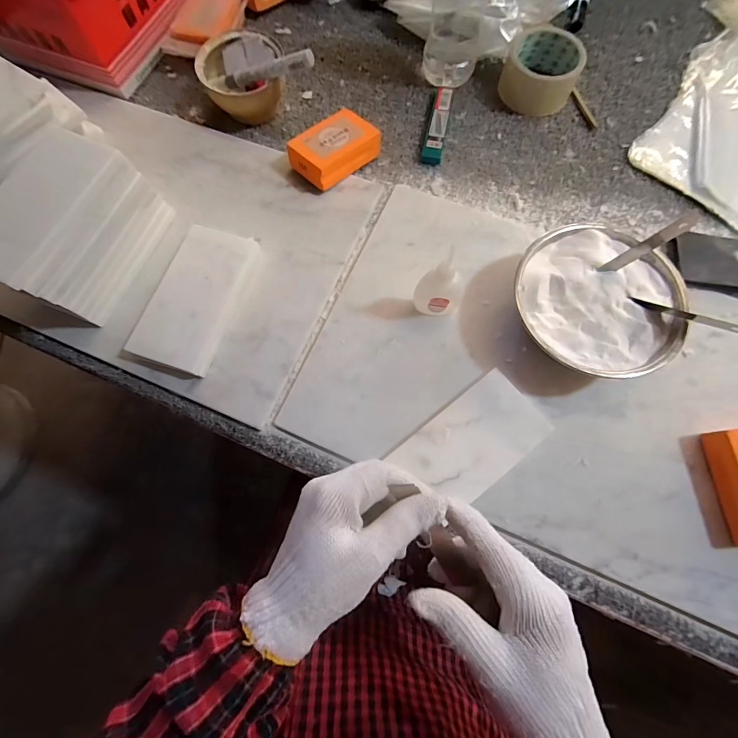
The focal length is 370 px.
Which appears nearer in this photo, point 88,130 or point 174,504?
point 88,130

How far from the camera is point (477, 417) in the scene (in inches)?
13.45

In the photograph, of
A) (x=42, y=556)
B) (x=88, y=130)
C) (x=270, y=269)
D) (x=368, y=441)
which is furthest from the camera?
(x=42, y=556)

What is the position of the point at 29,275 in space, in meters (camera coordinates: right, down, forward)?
(-0.282, -0.078, 0.311)

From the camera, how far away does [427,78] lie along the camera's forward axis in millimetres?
498

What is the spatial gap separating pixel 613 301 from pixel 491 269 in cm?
11.8

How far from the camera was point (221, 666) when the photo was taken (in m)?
0.216

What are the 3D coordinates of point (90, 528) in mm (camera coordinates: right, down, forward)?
(-815, 466, 1096)

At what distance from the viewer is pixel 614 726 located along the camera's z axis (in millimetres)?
968

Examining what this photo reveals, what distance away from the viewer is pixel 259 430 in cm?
35.7

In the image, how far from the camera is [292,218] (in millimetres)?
422

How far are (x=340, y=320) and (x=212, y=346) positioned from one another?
5.06 inches

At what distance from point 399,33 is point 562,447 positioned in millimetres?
585

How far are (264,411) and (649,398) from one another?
36.5 centimetres

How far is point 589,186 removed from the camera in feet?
1.450

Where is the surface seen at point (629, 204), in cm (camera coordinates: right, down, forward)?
(30.1, -19.0, 43.3)

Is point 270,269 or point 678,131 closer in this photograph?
point 270,269

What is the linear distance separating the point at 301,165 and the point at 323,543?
389 millimetres

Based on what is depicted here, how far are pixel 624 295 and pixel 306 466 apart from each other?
1.078ft

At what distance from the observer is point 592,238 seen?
34.8 cm

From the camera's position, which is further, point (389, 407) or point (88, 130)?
point (88, 130)

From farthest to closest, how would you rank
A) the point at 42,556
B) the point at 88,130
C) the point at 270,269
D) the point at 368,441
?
the point at 42,556 → the point at 88,130 → the point at 270,269 → the point at 368,441

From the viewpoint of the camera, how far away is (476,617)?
0.232 m
